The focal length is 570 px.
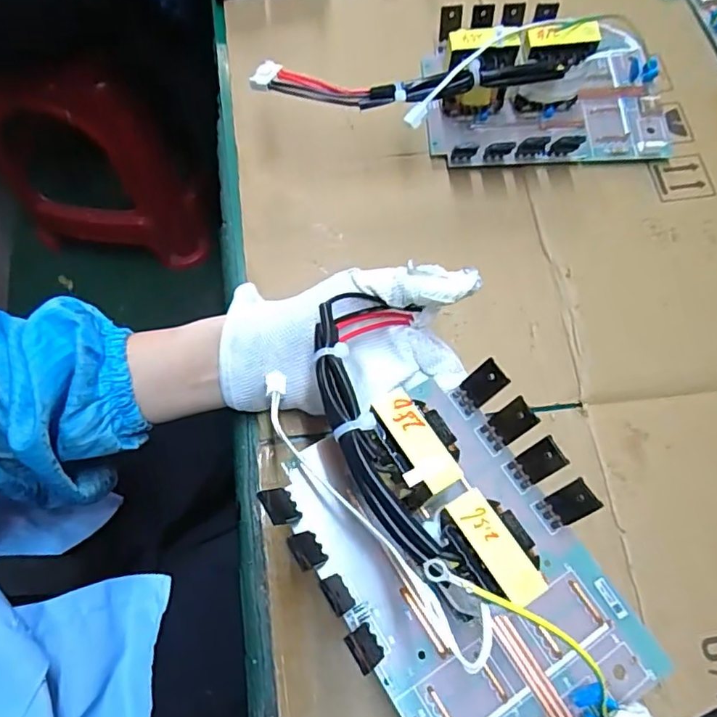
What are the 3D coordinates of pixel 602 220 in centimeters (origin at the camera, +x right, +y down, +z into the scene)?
(16.5, -9.3, 40.4)

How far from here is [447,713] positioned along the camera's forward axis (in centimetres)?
23.0

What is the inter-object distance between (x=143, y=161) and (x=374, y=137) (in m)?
0.704

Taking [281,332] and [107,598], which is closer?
[281,332]

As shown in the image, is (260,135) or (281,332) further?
(260,135)

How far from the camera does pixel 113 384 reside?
0.313 m

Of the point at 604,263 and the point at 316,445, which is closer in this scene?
the point at 316,445

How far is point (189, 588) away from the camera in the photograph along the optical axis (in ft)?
1.291

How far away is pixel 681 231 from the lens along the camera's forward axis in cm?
40.3

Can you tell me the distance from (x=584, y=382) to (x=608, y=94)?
0.222 meters

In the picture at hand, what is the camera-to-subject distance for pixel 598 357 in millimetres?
370

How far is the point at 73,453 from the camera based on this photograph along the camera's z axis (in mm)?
305

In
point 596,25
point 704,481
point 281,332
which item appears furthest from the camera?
point 596,25

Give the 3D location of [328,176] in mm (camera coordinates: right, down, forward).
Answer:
(-22, -128, 408)

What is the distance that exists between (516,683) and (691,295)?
276 millimetres

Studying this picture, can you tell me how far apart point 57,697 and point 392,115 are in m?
0.445

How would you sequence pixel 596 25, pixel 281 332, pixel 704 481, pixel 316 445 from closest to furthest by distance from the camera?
pixel 316 445
pixel 281 332
pixel 704 481
pixel 596 25

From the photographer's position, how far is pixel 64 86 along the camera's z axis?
836 millimetres

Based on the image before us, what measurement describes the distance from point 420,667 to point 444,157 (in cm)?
32.6

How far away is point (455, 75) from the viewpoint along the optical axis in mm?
368

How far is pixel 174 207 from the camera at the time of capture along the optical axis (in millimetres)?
1073

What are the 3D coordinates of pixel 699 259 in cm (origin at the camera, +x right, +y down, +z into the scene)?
(22.5, -6.5, 39.7)
